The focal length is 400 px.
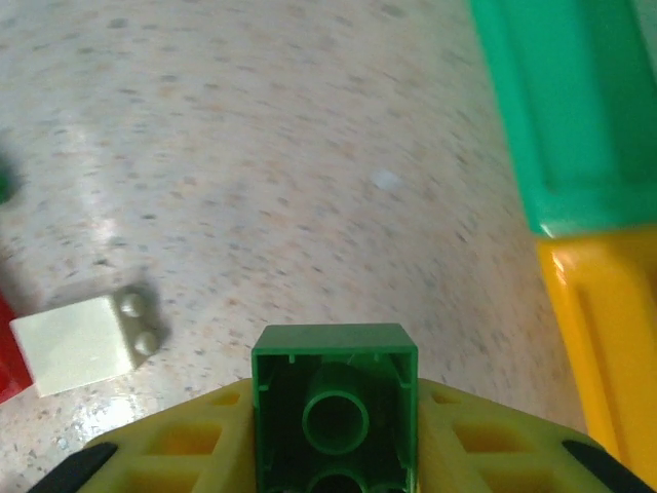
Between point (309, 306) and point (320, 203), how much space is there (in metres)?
0.042

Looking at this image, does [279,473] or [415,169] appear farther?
[415,169]

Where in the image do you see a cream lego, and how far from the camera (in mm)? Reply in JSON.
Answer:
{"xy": [81, 343], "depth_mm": 149}

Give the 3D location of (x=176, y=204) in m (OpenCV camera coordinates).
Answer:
(-0.061, -0.018, 0.159)

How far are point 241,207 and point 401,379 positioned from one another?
103mm

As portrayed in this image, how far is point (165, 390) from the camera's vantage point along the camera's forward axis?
168mm

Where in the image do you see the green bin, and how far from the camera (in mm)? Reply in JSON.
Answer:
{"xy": [575, 114], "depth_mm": 119}

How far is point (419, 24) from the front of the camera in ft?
0.504

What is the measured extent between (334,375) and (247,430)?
19 mm

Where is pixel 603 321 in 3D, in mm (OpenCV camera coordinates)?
(90, 23, 130)

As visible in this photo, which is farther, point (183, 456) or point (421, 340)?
point (421, 340)

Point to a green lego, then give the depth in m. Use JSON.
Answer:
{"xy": [335, 411], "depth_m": 0.083}

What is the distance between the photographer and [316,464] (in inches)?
3.15

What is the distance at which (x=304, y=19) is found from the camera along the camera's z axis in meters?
0.152

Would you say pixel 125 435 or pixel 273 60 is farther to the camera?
pixel 273 60

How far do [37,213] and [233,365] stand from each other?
0.099 meters

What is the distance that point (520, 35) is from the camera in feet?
0.398

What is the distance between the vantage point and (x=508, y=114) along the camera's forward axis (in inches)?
5.17

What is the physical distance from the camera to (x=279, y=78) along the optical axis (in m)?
0.154

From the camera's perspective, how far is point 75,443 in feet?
0.557
